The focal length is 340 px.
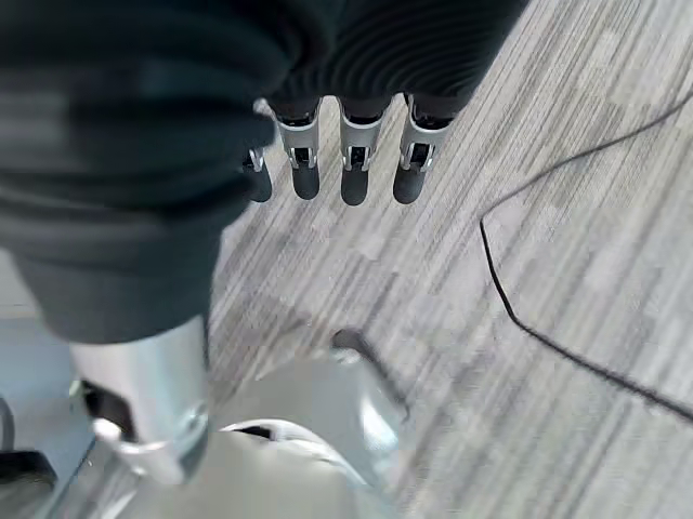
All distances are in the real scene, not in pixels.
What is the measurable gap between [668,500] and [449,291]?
0.50m

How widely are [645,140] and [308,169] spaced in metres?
0.74

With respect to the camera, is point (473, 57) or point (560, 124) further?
point (560, 124)

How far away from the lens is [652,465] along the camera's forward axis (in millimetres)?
569

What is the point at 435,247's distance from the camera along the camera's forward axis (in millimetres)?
630

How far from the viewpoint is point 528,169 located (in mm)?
625

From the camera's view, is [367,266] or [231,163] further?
[367,266]

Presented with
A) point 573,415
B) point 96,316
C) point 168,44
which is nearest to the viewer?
point 168,44

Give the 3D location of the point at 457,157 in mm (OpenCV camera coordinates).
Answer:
(243, -227, 655)

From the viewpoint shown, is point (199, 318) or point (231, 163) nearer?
point (231, 163)

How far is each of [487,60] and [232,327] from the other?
0.64 meters

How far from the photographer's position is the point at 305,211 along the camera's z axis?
0.66 m

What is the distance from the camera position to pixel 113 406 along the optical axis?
91 millimetres

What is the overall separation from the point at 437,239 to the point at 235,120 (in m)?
0.61

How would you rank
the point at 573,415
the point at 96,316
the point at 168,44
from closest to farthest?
the point at 168,44
the point at 96,316
the point at 573,415

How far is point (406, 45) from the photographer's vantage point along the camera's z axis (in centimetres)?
6.9

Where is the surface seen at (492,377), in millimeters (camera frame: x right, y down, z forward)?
(285, 180, 604)

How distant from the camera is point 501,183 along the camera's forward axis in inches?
24.71

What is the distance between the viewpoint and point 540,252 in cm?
61.2

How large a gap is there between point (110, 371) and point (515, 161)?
715 millimetres

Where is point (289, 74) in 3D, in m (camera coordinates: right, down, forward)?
(-0.008, -0.040, 0.069)

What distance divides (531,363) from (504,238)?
0.23 metres

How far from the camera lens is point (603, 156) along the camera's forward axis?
62.7cm
